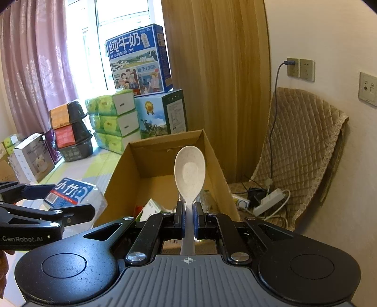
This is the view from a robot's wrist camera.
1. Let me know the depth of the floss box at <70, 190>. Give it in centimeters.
Approx. 17.7 centimeters
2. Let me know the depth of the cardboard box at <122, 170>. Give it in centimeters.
Approx. 40.2 centimeters
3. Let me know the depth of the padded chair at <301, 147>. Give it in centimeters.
Approx. 58.1 centimeters
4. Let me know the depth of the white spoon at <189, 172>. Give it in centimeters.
Approx. 17.6 centimeters
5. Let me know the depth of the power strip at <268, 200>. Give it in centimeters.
Approx. 69.6 centimeters
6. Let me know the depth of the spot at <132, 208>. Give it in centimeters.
Approx. 41.3 centimeters
